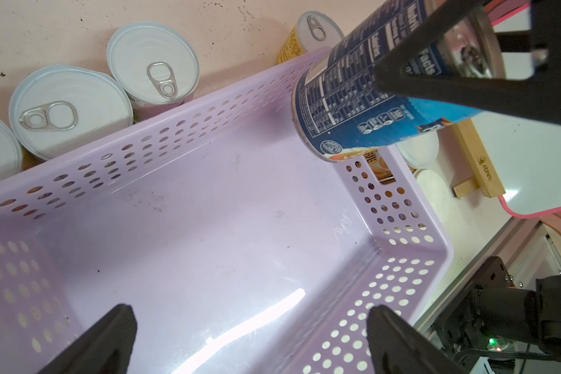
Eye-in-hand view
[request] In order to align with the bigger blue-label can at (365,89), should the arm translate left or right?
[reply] Right.
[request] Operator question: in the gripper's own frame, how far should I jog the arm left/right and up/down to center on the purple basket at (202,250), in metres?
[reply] Left: 0.048 metres, then down: 0.082 metres.
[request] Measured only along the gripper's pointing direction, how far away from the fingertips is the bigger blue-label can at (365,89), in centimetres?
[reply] 10.3 centimetres.
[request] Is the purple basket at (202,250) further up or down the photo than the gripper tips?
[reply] Up.
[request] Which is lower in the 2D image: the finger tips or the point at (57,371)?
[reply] The point at (57,371).
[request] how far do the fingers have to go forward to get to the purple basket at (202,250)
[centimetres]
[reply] 12.8 centimetres.
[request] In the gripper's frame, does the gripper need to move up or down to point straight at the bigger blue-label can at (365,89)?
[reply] Up.
